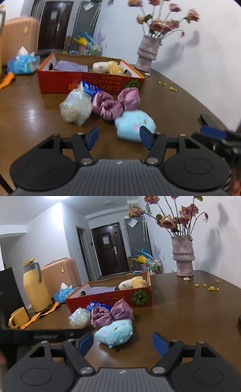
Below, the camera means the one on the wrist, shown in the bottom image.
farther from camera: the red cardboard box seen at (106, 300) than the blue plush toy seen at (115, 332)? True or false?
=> true
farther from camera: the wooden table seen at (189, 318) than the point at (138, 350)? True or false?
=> true
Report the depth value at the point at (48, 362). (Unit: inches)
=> about 2.0 inches
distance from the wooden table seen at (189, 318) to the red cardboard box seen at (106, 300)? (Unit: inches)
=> about 10.6 inches
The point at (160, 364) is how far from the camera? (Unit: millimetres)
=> about 56 millimetres
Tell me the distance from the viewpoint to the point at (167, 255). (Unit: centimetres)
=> about 165.9 centimetres
